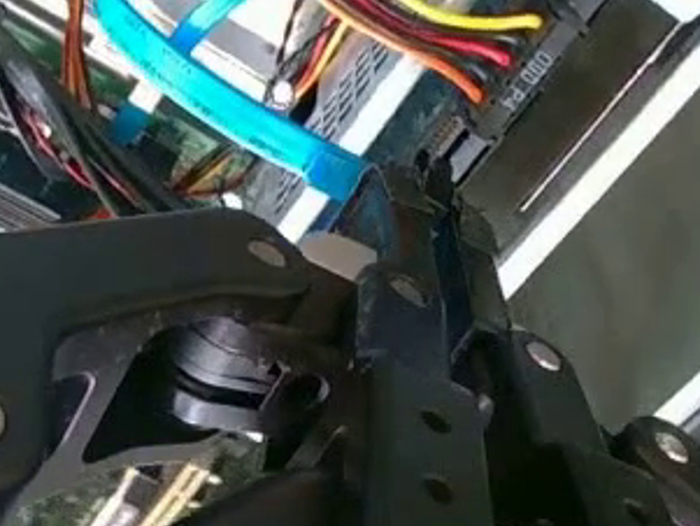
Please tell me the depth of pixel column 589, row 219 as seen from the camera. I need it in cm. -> ~29cm.
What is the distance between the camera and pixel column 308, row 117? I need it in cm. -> ~23cm.
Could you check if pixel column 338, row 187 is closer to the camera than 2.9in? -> No.
